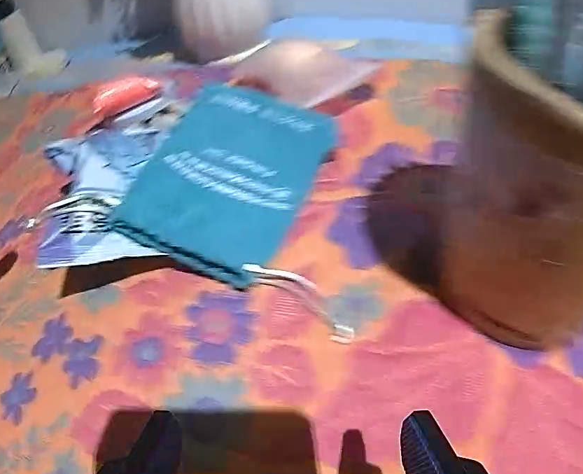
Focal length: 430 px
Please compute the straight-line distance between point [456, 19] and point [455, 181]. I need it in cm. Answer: 37.6 cm.
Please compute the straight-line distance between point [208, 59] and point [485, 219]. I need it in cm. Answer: 34.7 cm.
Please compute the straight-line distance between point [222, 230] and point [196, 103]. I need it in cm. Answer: 10.0 cm.
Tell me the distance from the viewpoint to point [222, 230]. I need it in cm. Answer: 23.5 cm.
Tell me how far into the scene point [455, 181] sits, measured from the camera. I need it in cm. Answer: 16.8 cm.
